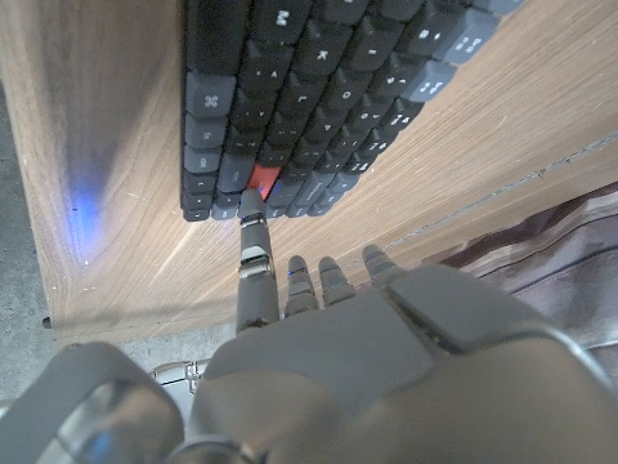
<question>how far away is the flat black keyboard near <321, 89> from the camera in this shot
Give it in mm. No need to be exact.</question>
<answer>The depth is 119 mm.</answer>
<question>Straight-line distance, the point at <511, 192> to the point at <36, 230>? Give it in mm. No need to be exact.</question>
<answer>Estimated: 515 mm.</answer>
<question>Estimate depth: the point at <537, 249>. Give it in mm. No need to be exact.</question>
<answer>I'd estimate 586 mm.</answer>
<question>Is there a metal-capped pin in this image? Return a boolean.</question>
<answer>false</answer>
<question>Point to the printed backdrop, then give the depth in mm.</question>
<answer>There isn't a printed backdrop in this view.</answer>
